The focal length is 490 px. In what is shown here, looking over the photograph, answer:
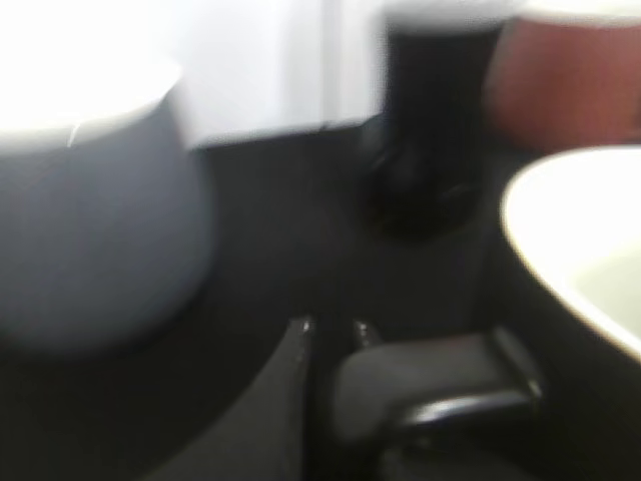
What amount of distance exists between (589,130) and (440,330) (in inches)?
6.96

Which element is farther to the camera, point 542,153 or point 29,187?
point 542,153

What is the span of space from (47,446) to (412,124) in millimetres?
169

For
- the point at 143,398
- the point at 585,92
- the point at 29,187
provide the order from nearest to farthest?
the point at 29,187 → the point at 143,398 → the point at 585,92

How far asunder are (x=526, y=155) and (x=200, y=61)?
212mm

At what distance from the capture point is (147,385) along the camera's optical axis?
0.546 ft

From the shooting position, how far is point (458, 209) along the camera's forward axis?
23.0cm

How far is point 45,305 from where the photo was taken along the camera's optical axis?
153 millimetres

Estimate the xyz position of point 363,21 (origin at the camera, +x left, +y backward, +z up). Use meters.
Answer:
(-0.028, -0.329, 0.134)

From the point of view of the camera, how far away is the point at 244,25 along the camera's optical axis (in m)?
0.306

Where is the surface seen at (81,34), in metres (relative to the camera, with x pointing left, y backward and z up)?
(0.137, -0.286, 0.109)

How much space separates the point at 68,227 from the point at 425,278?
13.7 centimetres

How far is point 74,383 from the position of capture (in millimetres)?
168

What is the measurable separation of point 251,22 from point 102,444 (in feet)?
0.816

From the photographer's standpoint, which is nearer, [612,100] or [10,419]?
[10,419]

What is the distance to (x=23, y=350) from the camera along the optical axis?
0.553ft

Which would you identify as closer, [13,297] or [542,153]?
[13,297]

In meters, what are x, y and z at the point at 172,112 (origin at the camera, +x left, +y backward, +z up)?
(0.052, -0.173, 0.039)

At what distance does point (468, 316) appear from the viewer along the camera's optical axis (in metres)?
0.191

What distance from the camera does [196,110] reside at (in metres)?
0.324

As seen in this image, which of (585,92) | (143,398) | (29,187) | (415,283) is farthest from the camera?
(585,92)

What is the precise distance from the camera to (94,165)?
5.61 inches

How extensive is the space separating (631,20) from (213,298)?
0.261 meters
